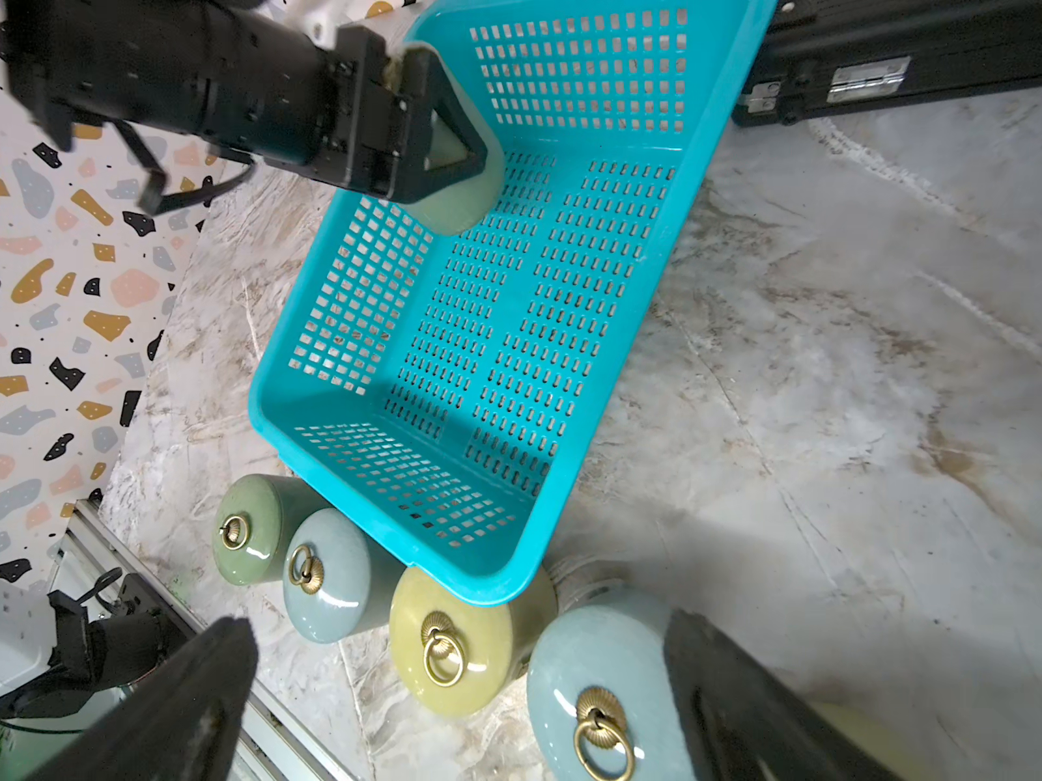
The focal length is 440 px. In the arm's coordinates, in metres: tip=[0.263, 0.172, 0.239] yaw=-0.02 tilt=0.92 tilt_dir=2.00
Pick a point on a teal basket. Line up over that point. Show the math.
Teal basket: pixel (439, 372)
Going straight down, the gripper lands at: (639, 580)
Offset right in the picture ≈ -0.148 m
Offset up in the picture ≈ 0.155 m
Picture right, in the arm's axes = (cos(yaw), sin(yaw)) = (cos(-0.02), sin(-0.02)) = (1.000, -0.020)
Picture up, in the arm's axes = (-sin(yaw), cos(yaw)) = (0.020, 1.000)
Move = offset right × picture right + offset up × picture up = -0.148 × (1.000, -0.020) + 0.155 × (0.020, 1.000) = (-0.145, 0.158) m
Goal = tip + move = (0.263, 0.172) + (-0.145, 0.158) = (0.118, 0.330) m
Length of the move = √((-0.145)² + 0.158²) = 0.214 m
Lined up before the move (within 0.02 m)? 0.214 ≥ 0.02, so no
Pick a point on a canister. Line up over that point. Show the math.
Canister: pixel (460, 649)
Going straight down, the gripper lands at: (639, 580)
Offset right in the picture ≈ -0.075 m
Offset up in the picture ≈ -0.029 m
Picture right, in the arm's axes = (cos(yaw), sin(yaw)) = (cos(-0.02), sin(-0.02)) = (1.000, -0.020)
Picture up, in the arm's axes = (-sin(yaw), cos(yaw)) = (0.020, 1.000)
Move = offset right × picture right + offset up × picture up = -0.075 × (1.000, -0.020) + (-0.029) × (0.020, 1.000) = (-0.076, -0.028) m
Goal = tip + move = (0.263, 0.172) + (-0.076, -0.028) = (0.187, 0.144) m
Length of the move = √((-0.076)² + (-0.028)²) = 0.081 m
Lined up before the move (within 0.02 m)? 0.081 ≥ 0.02, so no
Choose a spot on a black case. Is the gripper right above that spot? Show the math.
Black case: pixel (846, 55)
Going straight down, the gripper lands at: (639, 580)
Offset right in the picture ≈ 0.152 m
Offset up in the picture ≈ 0.265 m
Picture right, in the arm's axes = (cos(yaw), sin(yaw)) = (cos(-0.02), sin(-0.02)) = (1.000, -0.020)
Picture up, in the arm's axes = (-sin(yaw), cos(yaw)) = (0.020, 1.000)
Move = offset right × picture right + offset up × picture up = 0.152 × (1.000, -0.020) + 0.265 × (0.020, 1.000) = (0.157, 0.262) m
Goal = tip + move = (0.263, 0.172) + (0.157, 0.262) = (0.420, 0.434) m
Length of the move = √(0.157² + 0.262²) = 0.305 m
Lined up (within 0.02 m)? 0.305 ≥ 0.02, so no
